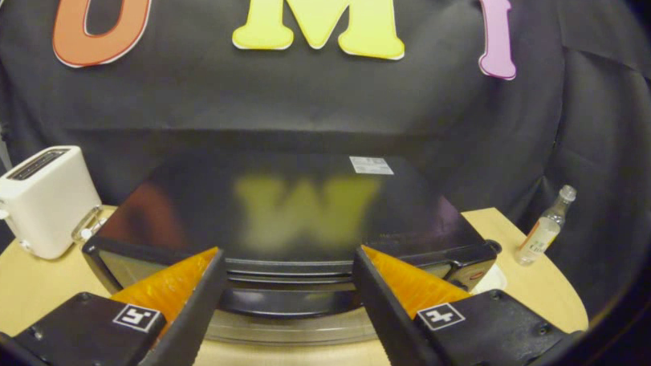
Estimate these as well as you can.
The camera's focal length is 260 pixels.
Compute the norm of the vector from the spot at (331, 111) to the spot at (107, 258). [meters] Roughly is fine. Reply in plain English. Measured point to point, the spot at (331, 111) and the spot at (107, 258) are 0.48 meters apart.
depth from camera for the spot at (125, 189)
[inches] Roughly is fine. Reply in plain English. The spot at (125, 189) lies at roughly 19 inches from the camera.
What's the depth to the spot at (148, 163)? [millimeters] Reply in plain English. The spot at (148, 163) lies at roughly 460 millimeters from the camera.
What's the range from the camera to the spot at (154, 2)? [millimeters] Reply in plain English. Along the camera's viewing axis, the spot at (154, 2) is 300 millimeters out.
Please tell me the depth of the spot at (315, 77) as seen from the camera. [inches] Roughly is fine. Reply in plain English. In this image, the depth of the spot at (315, 77) is roughly 19 inches.
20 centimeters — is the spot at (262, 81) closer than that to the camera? No.
